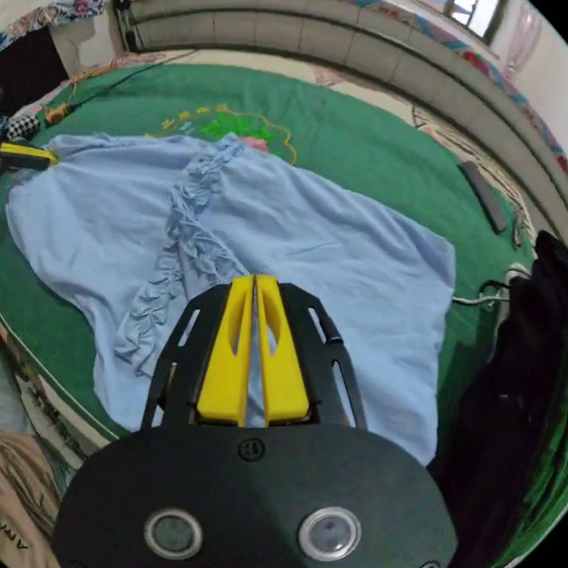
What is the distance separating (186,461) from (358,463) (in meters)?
0.042

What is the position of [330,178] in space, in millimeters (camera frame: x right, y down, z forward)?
(85, -185, 359)

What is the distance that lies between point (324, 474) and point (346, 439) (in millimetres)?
11

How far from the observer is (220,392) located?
0.064 meters

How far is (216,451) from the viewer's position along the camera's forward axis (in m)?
0.043

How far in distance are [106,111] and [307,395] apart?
822mm

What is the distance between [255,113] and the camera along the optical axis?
0.404 metres

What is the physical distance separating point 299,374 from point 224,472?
0.041m

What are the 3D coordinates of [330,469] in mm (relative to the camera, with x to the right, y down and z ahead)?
(13, 44, 41)

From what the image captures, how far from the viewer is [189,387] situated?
2.49 inches

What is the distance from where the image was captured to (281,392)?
2.59 inches

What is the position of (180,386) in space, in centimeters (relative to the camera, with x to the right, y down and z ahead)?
(-3.4, 3.4, 6.3)

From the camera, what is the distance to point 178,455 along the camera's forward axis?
1.56 inches

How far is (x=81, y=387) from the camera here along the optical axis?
18.1cm

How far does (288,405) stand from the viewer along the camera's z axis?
0.062 meters

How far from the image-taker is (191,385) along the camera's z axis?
6.4 centimetres
